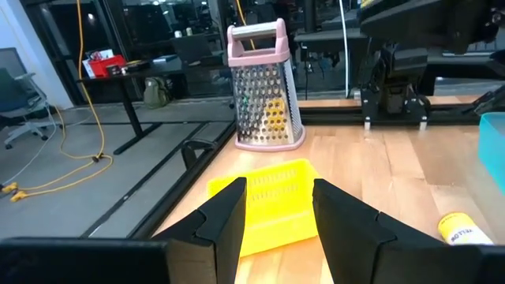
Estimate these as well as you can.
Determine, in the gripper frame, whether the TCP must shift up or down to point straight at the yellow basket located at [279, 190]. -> Down.
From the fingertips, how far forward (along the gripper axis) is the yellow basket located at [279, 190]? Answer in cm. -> 25 cm forward.
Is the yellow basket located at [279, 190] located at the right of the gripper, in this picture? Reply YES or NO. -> YES
